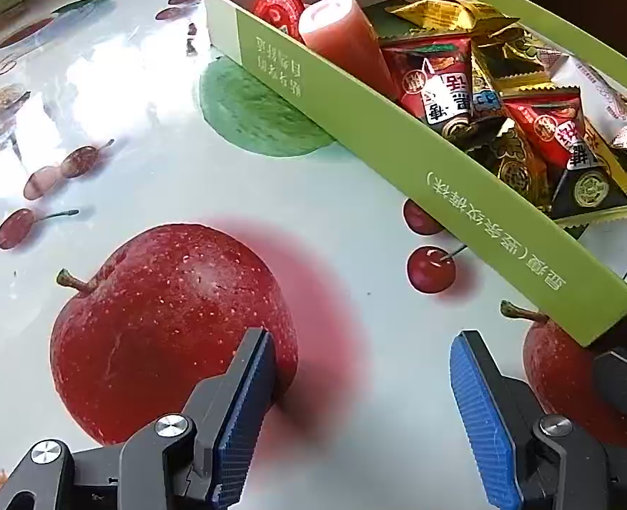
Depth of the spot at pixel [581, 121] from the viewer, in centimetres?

14.2 cm.

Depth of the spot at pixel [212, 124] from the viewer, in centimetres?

18.7 cm.

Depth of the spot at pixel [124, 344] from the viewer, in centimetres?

13.1 cm.

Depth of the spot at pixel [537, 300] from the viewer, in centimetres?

13.5 cm.

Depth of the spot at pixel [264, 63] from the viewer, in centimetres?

19.1 cm.

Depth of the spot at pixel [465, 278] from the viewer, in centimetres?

14.5 cm.

